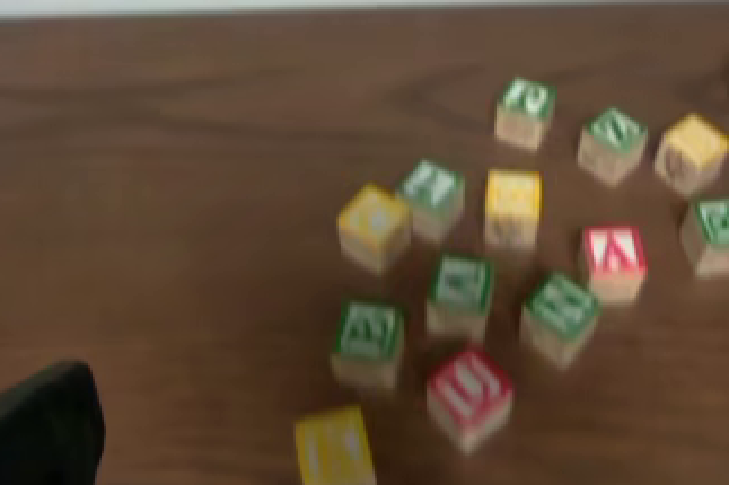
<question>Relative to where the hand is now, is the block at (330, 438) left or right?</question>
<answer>left</answer>
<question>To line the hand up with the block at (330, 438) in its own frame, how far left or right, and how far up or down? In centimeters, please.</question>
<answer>5.4 left / 18.6 down</answer>
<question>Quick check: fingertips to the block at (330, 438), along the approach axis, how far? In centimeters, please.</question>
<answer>16.2</answer>
